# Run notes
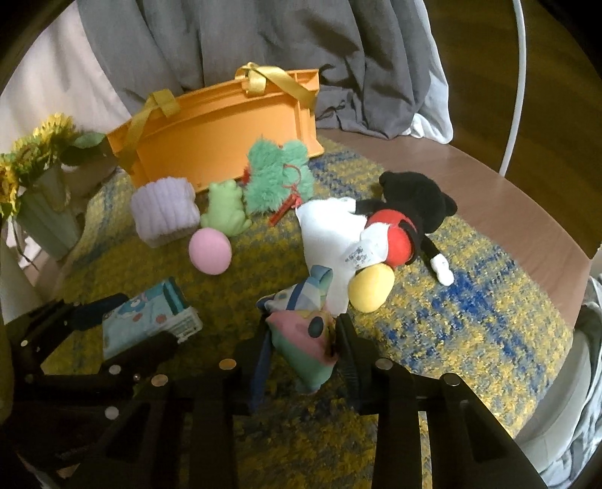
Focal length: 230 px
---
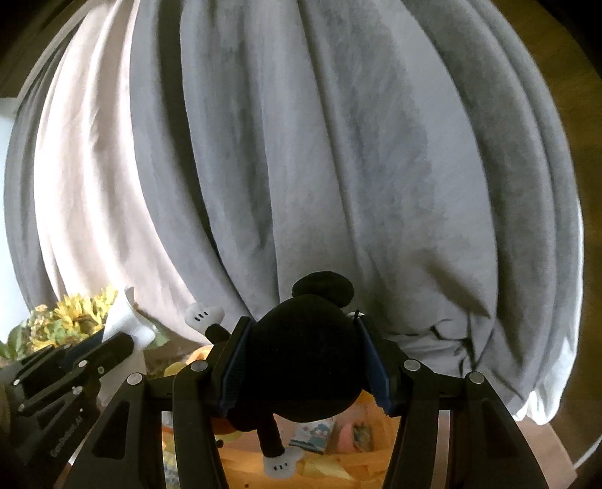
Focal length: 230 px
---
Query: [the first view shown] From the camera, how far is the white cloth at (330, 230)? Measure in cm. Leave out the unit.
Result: 17.1
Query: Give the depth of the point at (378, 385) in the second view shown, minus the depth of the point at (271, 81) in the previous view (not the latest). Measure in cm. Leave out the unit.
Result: -14.2
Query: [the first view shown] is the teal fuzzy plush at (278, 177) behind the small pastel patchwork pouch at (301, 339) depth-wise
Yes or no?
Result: yes
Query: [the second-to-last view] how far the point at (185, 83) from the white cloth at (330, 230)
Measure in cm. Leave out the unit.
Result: 44.8
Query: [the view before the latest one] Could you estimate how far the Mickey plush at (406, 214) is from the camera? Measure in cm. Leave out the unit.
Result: 16.3
